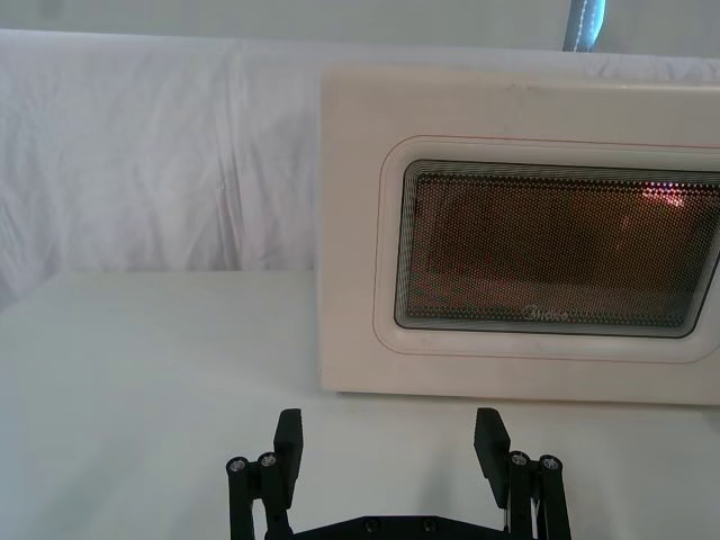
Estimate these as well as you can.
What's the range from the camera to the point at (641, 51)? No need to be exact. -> ~89 centimeters.
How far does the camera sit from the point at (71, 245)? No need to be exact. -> ~66 centimeters.
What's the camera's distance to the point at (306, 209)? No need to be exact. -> ~68 centimeters.
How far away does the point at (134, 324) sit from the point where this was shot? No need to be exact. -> ~49 centimeters.
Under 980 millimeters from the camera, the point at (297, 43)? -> Yes.
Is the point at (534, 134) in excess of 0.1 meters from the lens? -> Yes.
